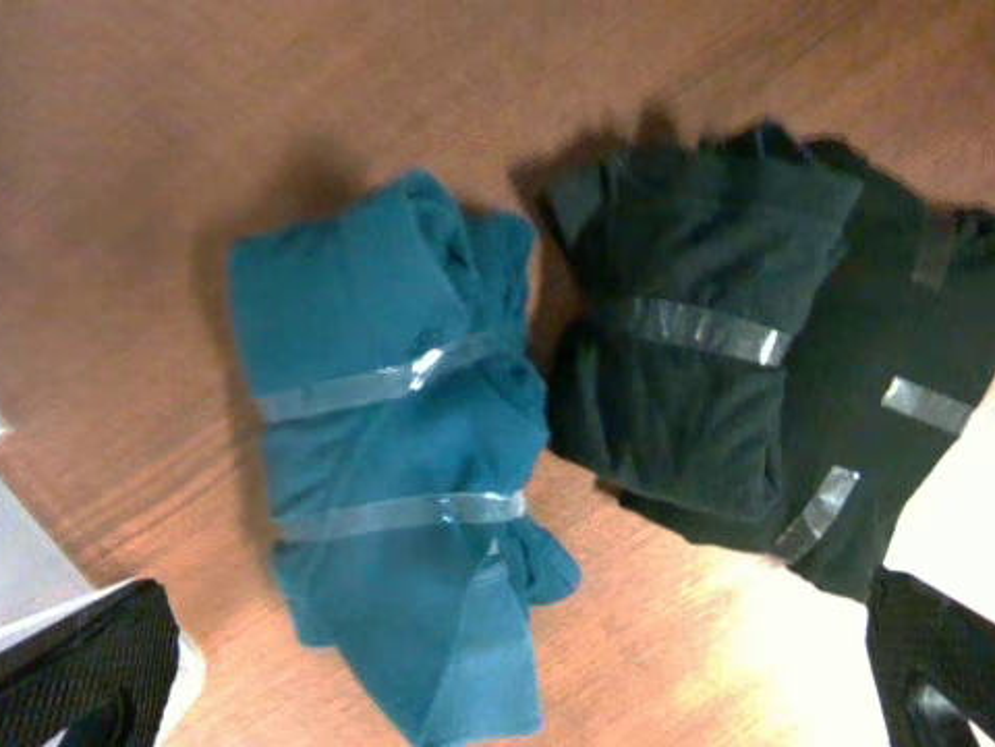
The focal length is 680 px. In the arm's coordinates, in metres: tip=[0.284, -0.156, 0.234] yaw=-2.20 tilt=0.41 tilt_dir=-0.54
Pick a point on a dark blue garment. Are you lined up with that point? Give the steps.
Dark blue garment: pixel (367, 287)
Spot straight below the gripper: (513, 451)
Offset right in the image: about -0.056 m
Offset up in the image: about 0.064 m
Image right, in the arm's axes = (cos(yaw), sin(yaw)) = (cos(-2.20), sin(-2.20)) = (-0.589, -0.808)
Image up, in the arm's axes = (-sin(yaw), cos(yaw)) = (0.808, -0.589)
Move = offset right * image right + offset up * image up = -0.056 * (-0.589, -0.808) + 0.064 * (0.808, -0.589) = (0.085, 0.008) m
Target = tip + move = (0.284, -0.156) + (0.085, 0.008) = (0.369, -0.148) m
Distance to move = sqrt(0.085^2 + 0.008^2) = 0.085 m
Lined up (within 0.02 m)? 0.085 >= 0.02, so no
